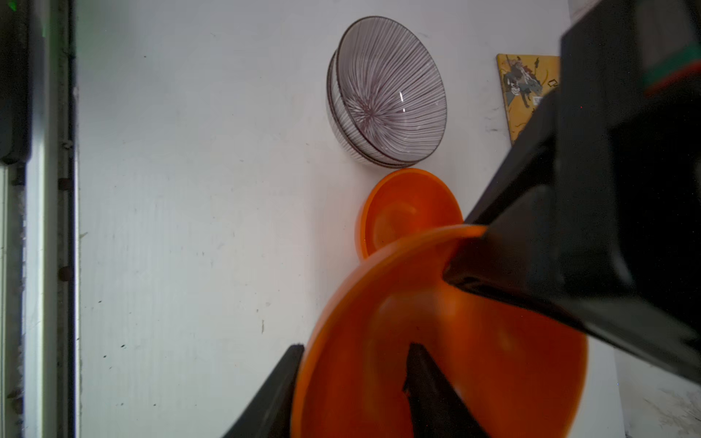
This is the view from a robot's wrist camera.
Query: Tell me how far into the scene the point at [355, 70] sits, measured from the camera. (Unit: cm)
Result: ~21.8 cm
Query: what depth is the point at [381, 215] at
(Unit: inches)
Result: ~9.3 in
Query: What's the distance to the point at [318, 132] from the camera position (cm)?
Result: ~24.6 cm
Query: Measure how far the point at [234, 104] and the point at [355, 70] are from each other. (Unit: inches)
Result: ~4.3 in
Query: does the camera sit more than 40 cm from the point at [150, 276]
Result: no
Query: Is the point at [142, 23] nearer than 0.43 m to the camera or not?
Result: yes
